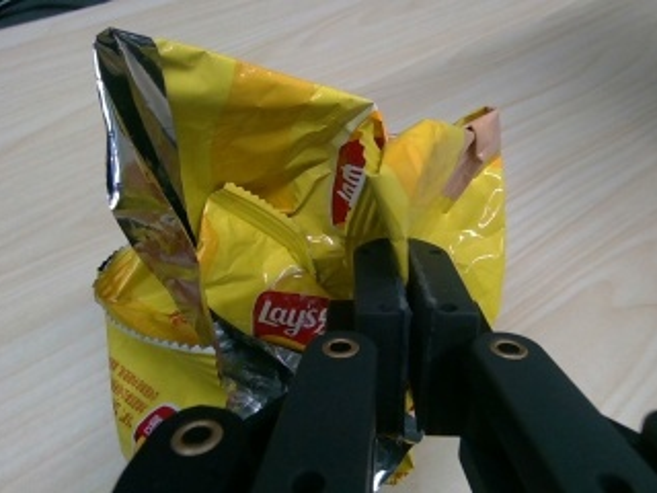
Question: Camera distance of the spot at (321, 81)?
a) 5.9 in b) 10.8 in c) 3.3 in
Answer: b

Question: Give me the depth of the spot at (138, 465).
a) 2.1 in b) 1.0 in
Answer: a

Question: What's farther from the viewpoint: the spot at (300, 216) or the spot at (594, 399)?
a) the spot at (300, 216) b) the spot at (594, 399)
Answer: b

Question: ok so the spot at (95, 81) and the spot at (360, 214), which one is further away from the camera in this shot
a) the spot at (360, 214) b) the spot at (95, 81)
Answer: b

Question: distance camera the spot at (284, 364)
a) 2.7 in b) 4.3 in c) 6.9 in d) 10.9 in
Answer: b

